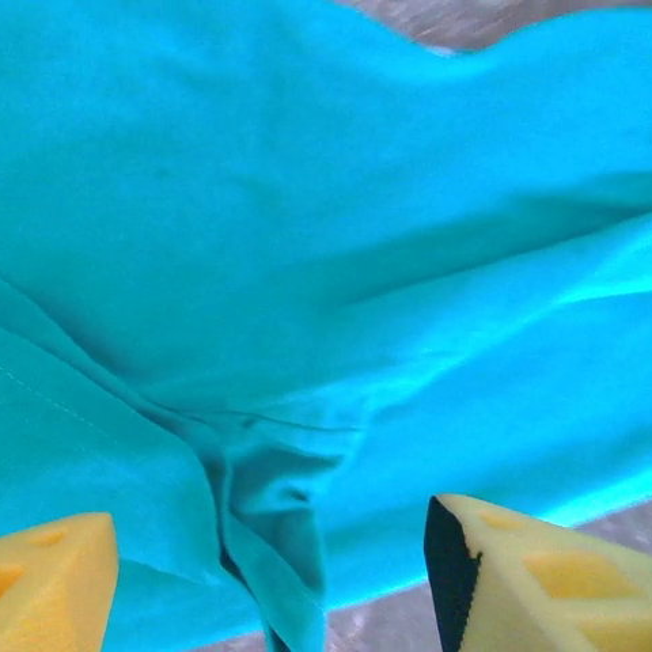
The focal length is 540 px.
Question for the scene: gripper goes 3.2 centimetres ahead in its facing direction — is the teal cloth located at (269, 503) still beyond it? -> yep
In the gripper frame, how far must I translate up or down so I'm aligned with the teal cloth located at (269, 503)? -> down by 4.2 centimetres
